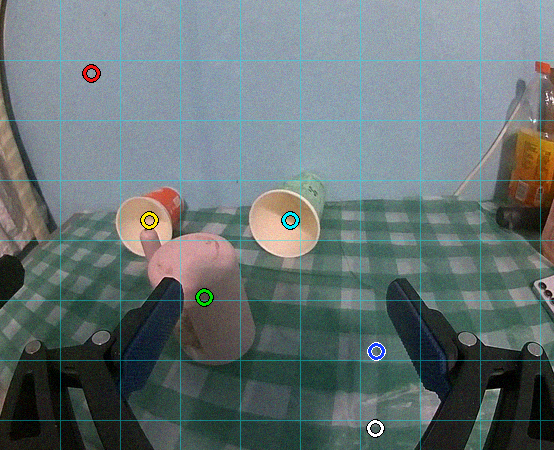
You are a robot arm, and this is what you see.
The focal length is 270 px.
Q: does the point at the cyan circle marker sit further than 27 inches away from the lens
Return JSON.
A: {"value": false}
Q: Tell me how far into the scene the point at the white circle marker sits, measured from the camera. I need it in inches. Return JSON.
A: {"value_in": 5.7}
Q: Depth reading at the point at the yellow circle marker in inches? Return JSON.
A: {"value_in": 14.8}
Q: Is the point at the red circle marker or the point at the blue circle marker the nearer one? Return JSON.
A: {"value": "point at the blue circle marker"}
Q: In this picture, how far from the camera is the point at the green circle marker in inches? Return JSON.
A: {"value_in": 6.8}
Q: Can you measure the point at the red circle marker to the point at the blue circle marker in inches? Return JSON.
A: {"value_in": 23.3}
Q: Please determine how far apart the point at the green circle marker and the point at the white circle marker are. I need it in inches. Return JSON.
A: {"value_in": 6.0}
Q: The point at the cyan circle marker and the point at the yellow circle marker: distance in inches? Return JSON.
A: {"value_in": 8.2}
